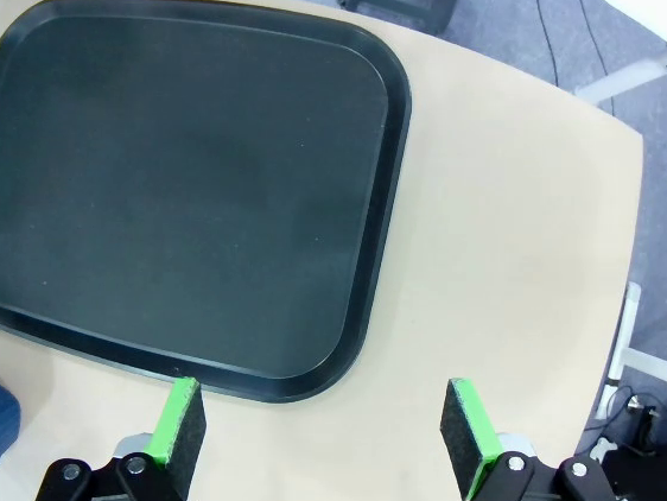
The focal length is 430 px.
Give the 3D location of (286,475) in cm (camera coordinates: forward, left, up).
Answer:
(29.7, 3.6, -17.2)

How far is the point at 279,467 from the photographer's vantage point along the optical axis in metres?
0.30

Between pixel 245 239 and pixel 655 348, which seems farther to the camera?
pixel 655 348

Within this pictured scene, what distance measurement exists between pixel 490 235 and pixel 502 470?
0.25 metres

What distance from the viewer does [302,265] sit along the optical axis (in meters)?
0.29

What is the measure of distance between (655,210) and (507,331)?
143.5cm

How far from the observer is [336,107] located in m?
0.29

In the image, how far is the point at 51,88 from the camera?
268 millimetres

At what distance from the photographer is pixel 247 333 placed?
0.941ft

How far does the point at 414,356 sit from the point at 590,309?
0.532 feet

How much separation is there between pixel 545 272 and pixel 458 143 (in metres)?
0.12

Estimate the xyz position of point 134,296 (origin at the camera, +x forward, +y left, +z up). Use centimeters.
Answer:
(27.9, 14.0, -3.1)

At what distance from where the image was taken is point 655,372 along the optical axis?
1.05 metres

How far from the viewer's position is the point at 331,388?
0.30 meters

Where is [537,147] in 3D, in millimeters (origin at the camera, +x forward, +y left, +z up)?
(309, -162, 82)

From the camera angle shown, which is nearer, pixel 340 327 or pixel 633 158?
pixel 340 327

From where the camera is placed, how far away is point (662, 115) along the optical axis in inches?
49.38

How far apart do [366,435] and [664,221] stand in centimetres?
157.1

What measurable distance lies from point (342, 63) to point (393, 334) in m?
0.20

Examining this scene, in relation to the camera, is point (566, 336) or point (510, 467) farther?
point (566, 336)

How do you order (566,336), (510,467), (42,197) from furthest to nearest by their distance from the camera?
(566,336) → (42,197) → (510,467)

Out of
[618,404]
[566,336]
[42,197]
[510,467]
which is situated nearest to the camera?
[510,467]

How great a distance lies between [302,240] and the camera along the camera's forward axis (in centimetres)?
28.9
